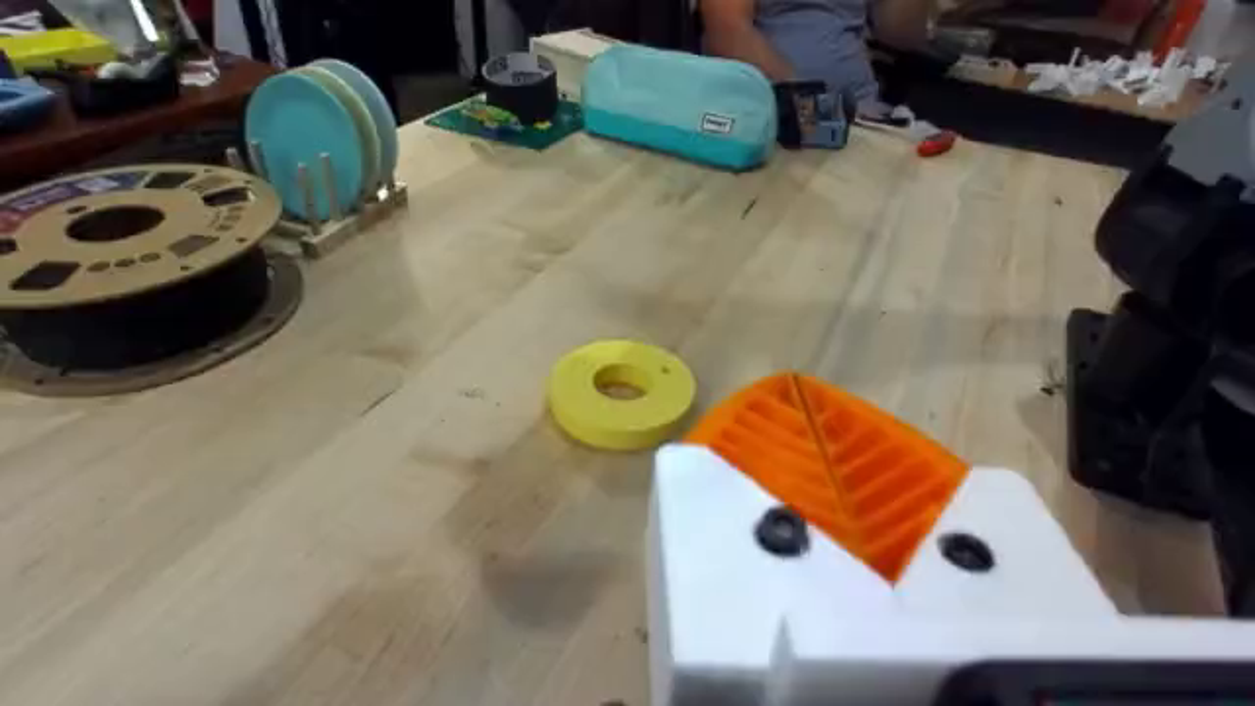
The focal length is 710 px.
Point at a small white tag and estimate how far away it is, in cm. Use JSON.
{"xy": [716, 124], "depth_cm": 74.8}
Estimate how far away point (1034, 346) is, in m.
0.513
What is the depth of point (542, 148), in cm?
78.8
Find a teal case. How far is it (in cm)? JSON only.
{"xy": [681, 104], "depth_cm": 76.1}
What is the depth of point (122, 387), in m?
0.431
